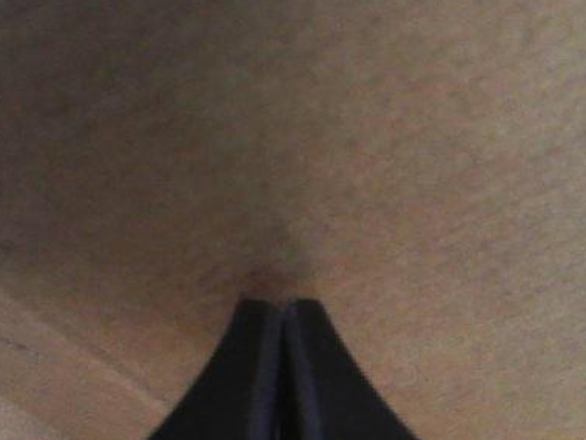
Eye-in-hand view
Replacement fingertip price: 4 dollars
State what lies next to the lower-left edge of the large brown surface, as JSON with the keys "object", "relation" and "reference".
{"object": "lighter brown strip", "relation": "next to", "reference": "large brown surface"}

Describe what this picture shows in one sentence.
A close-up view of a plain brown surface with faint diagonal streaks, with dark gripper fingers in front of it and a lighter strip at the lower left.

What is the distance between the camera and pixel (167, 331), in meters? A rough figure will do. Number only.
0.12

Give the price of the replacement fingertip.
4 dollars

Need depth of the point near (397, 51) from the camera. Give it in meters. A rough figure will do. Number only.
0.09

How far back from the lens is pixel (36, 195), in meters? A rough figure will do. Number only.
0.09

Given 0.7 m, is pixel (50, 431) nearer the camera than that? (yes/no)
Yes.

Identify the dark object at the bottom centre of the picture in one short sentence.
It is the pair of dark gripper fingers.

